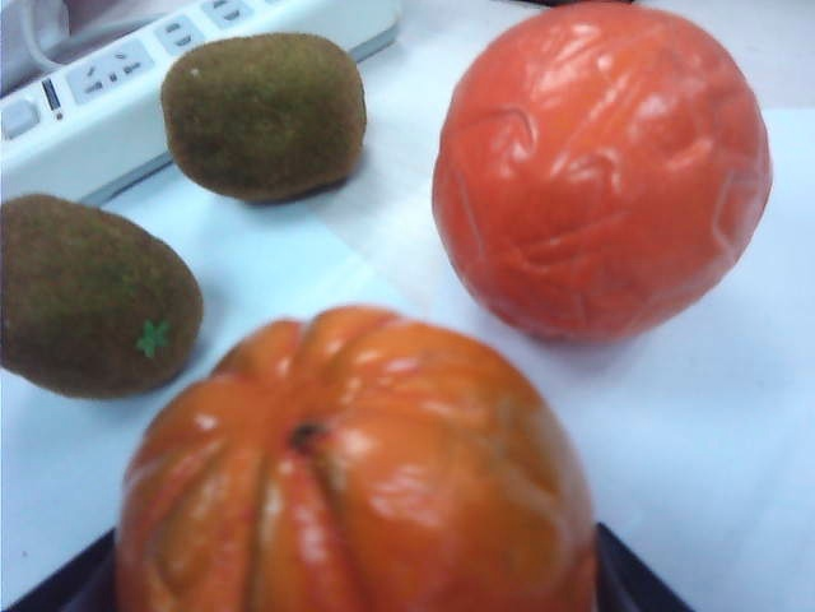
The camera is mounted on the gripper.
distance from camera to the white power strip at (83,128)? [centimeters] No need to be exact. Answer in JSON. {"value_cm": 22}
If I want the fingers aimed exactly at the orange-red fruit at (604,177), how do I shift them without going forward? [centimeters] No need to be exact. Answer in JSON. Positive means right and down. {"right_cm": 4, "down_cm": -5}
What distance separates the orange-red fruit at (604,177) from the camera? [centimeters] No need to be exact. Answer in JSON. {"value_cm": 10}
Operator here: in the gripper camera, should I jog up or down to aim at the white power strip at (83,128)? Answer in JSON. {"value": "up"}
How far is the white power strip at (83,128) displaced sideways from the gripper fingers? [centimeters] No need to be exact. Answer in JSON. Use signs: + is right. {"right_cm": -12}
